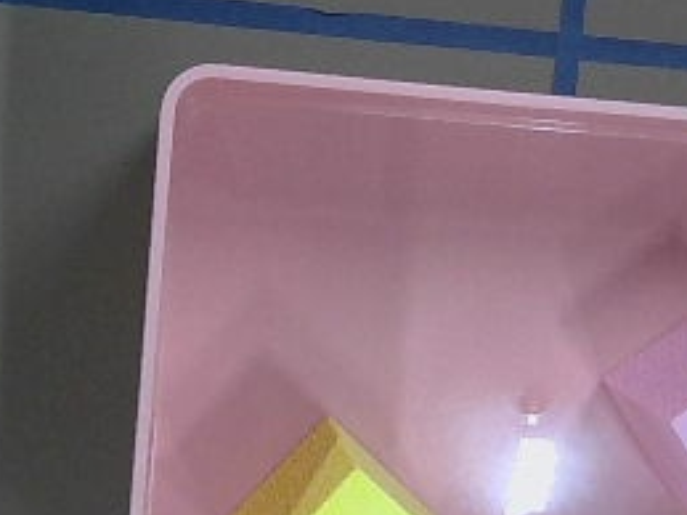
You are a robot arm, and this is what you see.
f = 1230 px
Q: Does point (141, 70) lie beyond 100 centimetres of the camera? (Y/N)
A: N.
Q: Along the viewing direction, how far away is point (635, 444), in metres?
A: 0.516 metres.
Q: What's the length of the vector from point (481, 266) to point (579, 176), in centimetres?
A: 5.3 centimetres.
